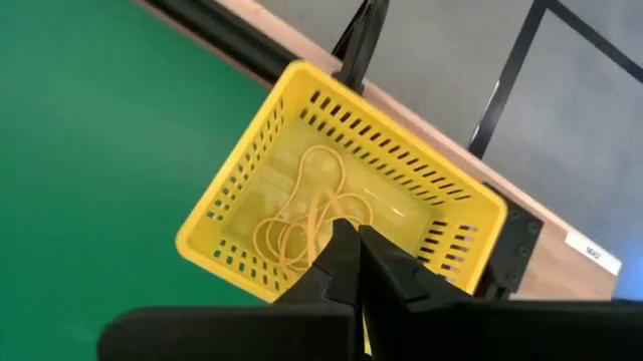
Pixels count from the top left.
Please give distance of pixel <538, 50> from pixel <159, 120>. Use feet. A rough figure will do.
The distance separating pixel <538, 50> and pixel <159, 120> is roughly 5 feet.
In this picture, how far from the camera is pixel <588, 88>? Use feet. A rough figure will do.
Pixel <588, 88> has a depth from the camera of 5 feet.
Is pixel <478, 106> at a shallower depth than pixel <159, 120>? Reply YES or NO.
NO
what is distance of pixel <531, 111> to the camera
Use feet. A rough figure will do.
Pixel <531, 111> sits 4 feet from the camera.
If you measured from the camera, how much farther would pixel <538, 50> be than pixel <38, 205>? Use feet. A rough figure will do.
Relative to pixel <38, 205>, pixel <538, 50> is further back by 4 feet.
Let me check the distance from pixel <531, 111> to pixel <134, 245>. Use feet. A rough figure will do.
The direct distance between pixel <531, 111> and pixel <134, 245> works out to 5 feet.
